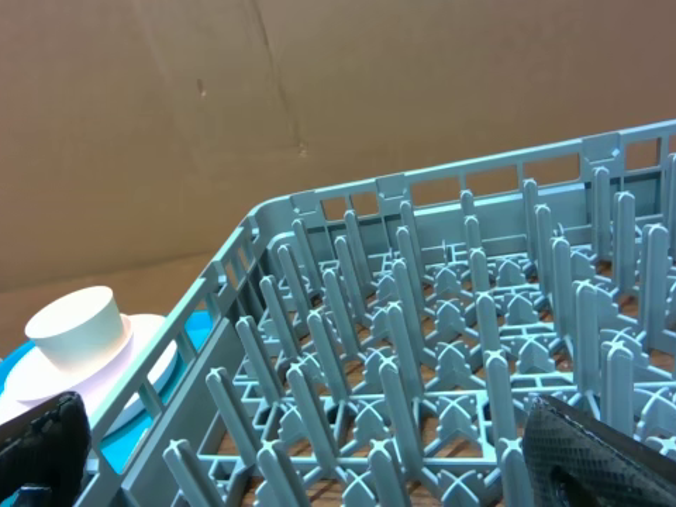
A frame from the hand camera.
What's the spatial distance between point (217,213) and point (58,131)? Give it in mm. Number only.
264

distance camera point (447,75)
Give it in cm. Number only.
52

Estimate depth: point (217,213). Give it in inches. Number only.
26

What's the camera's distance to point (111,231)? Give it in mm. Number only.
708

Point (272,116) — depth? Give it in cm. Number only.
57

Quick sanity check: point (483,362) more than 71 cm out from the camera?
No

